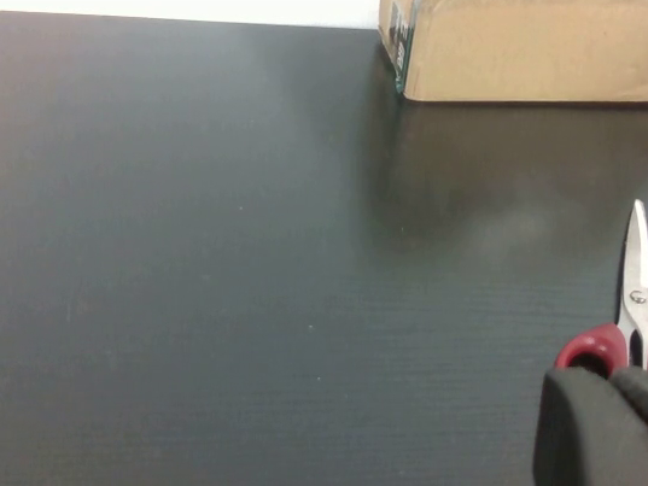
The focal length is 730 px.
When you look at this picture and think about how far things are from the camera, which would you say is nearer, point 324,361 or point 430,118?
Point 324,361.

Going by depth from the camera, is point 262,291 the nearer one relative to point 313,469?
No.

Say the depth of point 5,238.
Approximately 0.364 m.

